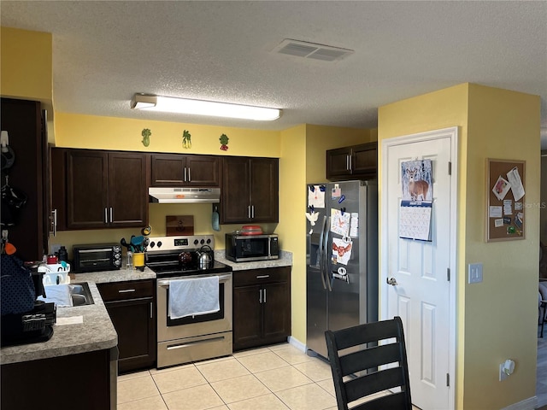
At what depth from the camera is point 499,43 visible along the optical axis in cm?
210

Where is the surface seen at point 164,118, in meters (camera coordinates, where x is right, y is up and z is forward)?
(-1.05, 0.84, 4.10)

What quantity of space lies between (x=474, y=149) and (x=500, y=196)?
0.41 meters

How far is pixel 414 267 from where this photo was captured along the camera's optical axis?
10.7 feet

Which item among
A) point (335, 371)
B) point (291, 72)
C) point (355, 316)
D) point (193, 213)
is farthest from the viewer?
point (193, 213)

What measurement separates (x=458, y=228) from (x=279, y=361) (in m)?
2.25

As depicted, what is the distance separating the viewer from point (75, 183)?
393 centimetres

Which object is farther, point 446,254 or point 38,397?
point 446,254

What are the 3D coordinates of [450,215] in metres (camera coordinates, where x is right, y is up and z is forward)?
(1.23, -0.07, 2.94)

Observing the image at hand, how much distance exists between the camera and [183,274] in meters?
4.09

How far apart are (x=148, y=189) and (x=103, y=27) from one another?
7.96ft

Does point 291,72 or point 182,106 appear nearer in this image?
point 291,72

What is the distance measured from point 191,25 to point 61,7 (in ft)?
1.72

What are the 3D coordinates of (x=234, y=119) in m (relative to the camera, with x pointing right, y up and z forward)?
(-0.38, 0.83, 4.12)

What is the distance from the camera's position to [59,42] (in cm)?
209

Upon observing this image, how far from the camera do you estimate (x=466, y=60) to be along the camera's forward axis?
2373 millimetres

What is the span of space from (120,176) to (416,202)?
2726 mm

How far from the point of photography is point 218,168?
14.9 feet

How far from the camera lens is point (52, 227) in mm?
3727

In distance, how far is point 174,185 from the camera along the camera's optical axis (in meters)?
4.34

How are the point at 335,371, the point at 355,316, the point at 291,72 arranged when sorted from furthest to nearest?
the point at 355,316
the point at 291,72
the point at 335,371

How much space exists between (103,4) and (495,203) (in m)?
2.69
